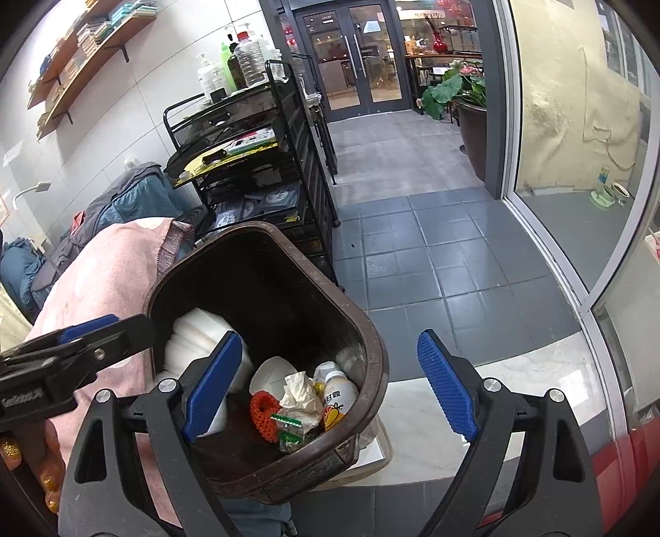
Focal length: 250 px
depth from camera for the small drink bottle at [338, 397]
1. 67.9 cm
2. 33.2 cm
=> 2. 33.2 cm
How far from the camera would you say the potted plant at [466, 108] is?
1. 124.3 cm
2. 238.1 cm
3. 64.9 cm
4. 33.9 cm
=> 1. 124.3 cm
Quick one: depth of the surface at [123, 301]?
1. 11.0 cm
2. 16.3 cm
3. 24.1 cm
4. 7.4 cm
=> 3. 24.1 cm
